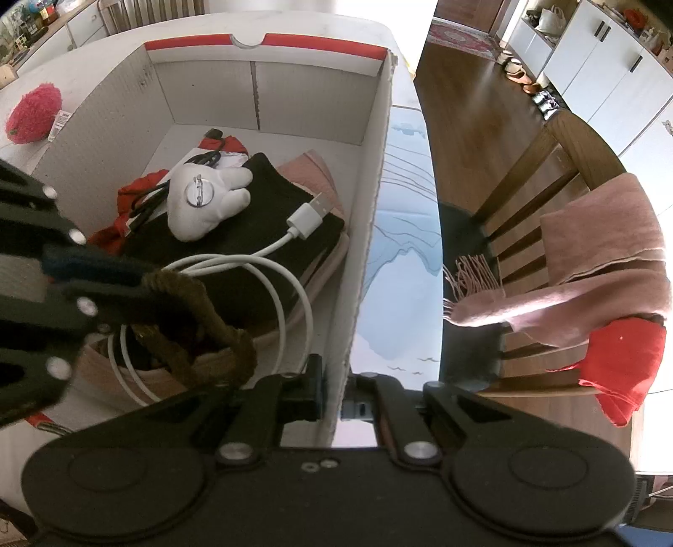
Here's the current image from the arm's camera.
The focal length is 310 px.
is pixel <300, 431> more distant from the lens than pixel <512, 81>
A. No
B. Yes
A. No
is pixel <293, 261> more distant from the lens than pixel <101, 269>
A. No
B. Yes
B. Yes
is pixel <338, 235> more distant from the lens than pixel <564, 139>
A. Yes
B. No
B. No
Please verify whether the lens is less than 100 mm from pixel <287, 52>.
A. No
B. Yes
A. No
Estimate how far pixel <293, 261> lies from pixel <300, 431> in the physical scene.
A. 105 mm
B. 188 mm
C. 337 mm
A. 105 mm
